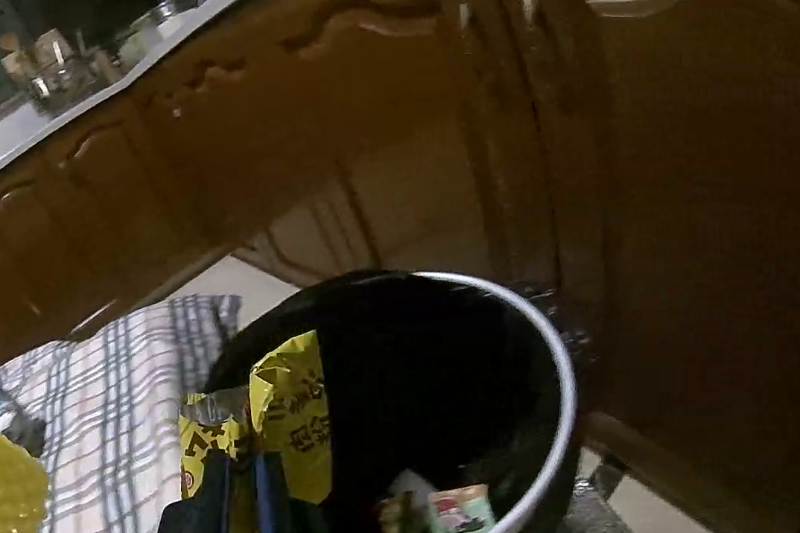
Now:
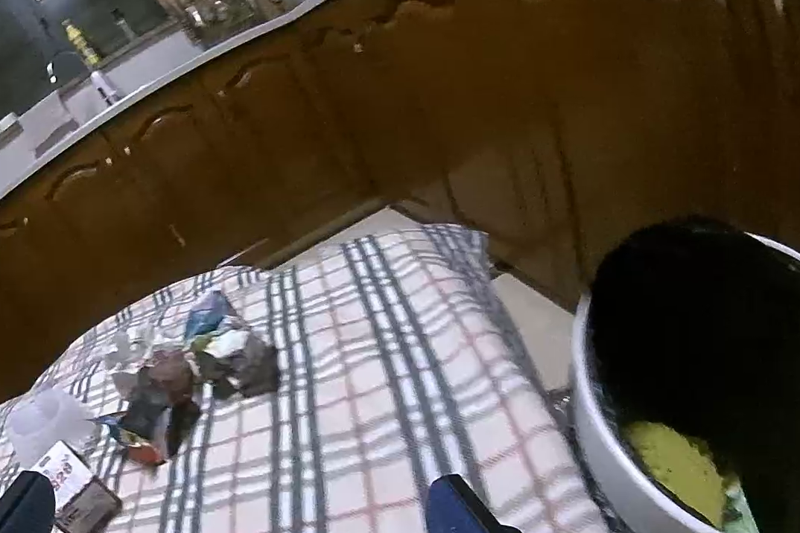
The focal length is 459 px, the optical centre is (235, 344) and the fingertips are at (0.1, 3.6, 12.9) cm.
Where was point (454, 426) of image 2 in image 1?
[127, 477]
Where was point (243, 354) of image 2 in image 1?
[11, 431]
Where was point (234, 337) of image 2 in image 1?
[6, 418]
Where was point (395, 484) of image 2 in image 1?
[93, 520]
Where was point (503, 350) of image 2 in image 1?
[171, 414]
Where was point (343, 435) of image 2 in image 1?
[69, 487]
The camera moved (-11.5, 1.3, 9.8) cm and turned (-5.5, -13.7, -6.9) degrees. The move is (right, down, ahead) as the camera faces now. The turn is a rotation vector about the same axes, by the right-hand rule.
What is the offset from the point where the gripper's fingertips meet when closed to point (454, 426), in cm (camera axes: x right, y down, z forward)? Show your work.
Same point in image 1: (127, 477)
Lens distortion: too large to triangulate
Depth ≈ 20.4 cm
Right of the camera ≈ 10.7 cm
Down from the camera ≈ 4.0 cm
From the fingertips = (right, down, depth) - fingertips = (10.7, 4.0, 20.4) - (0.1, 3.6, 12.9) = (10.6, 0.4, 7.5) cm
Would closing now pinch that exact spot? no
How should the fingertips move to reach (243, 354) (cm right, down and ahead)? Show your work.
Same point in image 1: (11, 431)
Lens distortion: too large to triangulate
Depth ≈ 30.4 cm
Right of the camera = (x - centre x) · depth / focal length = (243 - 235) · 30.4 / 459 = 0.5 cm
Down from the camera = (y - centre y) · depth / focal length = (354 - 344) · 30.4 / 459 = 0.7 cm
From the fingertips = (right, down, depth) - fingertips = (0.5, 0.7, 30.4) - (0.1, 3.6, 12.9) = (0.4, -2.9, 17.5) cm
Would closing now pinch that exact spot? no
